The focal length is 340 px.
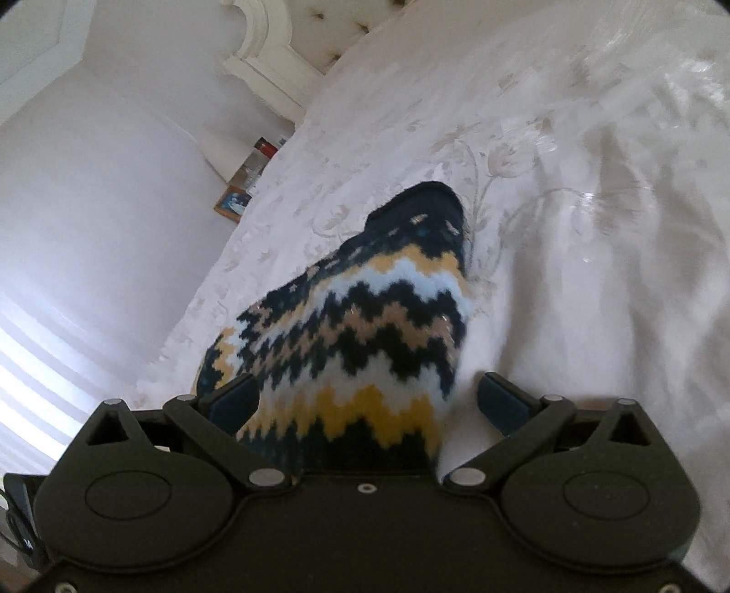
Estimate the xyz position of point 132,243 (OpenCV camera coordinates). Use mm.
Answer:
(-993, -252, 1159)

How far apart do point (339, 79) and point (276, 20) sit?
43.6 centimetres

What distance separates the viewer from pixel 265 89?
1.104m

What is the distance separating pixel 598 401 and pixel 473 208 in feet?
0.417

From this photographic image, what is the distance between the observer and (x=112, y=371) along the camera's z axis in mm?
1009

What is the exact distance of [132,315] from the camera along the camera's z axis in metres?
1.114

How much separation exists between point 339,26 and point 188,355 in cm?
107.4

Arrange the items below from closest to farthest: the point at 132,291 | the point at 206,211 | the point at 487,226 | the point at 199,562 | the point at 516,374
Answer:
1. the point at 199,562
2. the point at 516,374
3. the point at 487,226
4. the point at 132,291
5. the point at 206,211

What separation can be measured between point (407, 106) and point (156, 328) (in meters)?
1.265

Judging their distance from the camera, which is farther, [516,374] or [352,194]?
[352,194]

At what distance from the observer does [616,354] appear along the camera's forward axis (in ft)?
0.262

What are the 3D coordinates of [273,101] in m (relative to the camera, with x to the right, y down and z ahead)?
(-0.385, -0.808, 1.148)

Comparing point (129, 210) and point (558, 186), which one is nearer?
point (558, 186)

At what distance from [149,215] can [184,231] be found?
18.3 cm

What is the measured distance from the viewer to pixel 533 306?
113 millimetres

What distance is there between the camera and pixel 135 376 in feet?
3.520

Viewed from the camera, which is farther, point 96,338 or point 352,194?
point 96,338

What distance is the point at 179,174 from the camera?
1342 millimetres

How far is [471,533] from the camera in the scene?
43mm

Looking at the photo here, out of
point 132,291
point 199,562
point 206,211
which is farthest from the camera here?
point 206,211

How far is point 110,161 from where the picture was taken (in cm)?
109.9

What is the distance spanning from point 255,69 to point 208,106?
0.347m

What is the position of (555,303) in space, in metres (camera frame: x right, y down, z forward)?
(0.065, 0.000, 0.106)
